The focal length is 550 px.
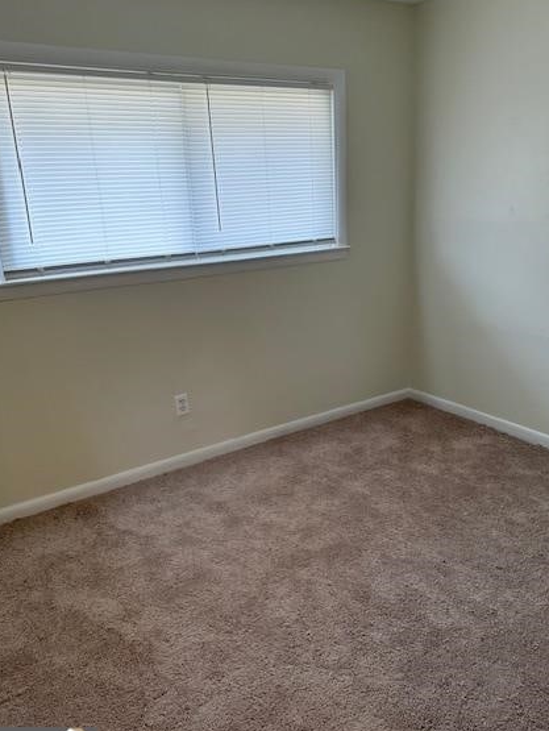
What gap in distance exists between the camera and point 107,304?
8.91 feet

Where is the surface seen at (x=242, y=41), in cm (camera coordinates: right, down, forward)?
(-16, -166, 279)

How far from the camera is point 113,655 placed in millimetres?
1863

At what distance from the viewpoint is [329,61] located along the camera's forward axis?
3.07 metres

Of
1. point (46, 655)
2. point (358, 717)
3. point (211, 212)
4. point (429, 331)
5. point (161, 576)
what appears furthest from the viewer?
point (429, 331)

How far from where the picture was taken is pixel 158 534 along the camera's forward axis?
2509 mm

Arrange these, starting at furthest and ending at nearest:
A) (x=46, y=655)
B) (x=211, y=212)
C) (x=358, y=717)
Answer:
(x=211, y=212) > (x=46, y=655) > (x=358, y=717)

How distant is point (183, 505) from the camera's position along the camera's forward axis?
2732 mm

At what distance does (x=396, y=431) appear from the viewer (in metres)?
3.41

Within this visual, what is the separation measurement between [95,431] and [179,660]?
1323 millimetres

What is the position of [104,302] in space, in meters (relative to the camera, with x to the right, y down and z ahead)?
(-0.83, -0.31, 2.71)

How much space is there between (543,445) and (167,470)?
2.11 metres

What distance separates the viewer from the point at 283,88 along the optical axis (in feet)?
9.81

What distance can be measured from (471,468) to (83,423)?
2.02 metres

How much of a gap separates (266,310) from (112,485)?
4.16ft

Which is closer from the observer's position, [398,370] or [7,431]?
[7,431]

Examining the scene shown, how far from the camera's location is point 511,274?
308cm

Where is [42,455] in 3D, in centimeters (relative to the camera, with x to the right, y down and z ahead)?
(-112, 43, 271)

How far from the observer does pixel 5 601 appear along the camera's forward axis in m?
2.15

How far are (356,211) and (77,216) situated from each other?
5.50 feet

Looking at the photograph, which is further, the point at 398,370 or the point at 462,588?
the point at 398,370

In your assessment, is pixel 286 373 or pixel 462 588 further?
pixel 286 373

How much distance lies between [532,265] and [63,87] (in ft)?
8.16
